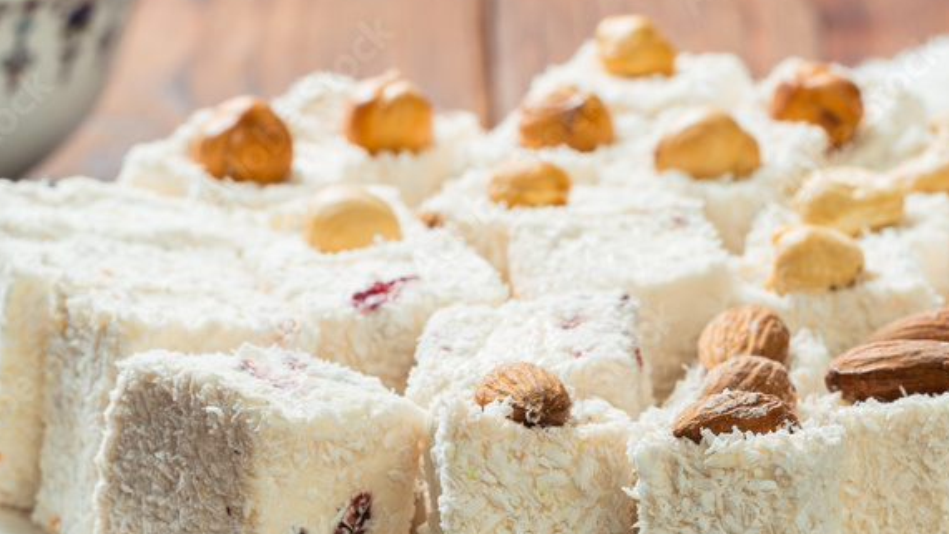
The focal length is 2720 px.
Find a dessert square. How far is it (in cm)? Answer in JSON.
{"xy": [255, 499], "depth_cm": 36.1}
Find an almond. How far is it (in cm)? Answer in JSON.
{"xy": [909, 370], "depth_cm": 37.1}
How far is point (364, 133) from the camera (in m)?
0.46
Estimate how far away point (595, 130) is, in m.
0.46
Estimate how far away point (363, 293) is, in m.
0.41
